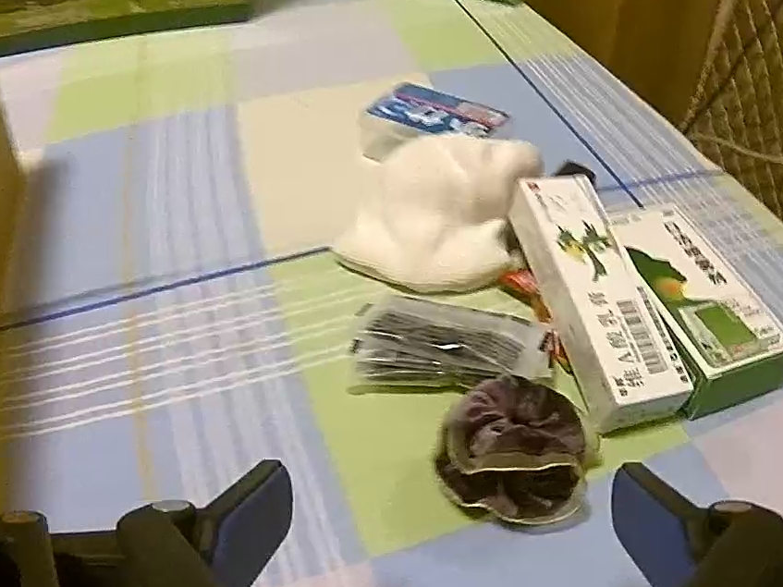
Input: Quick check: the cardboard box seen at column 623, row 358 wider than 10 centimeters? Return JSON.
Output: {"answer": false}
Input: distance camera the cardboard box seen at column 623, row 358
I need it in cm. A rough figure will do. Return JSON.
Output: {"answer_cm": 28}
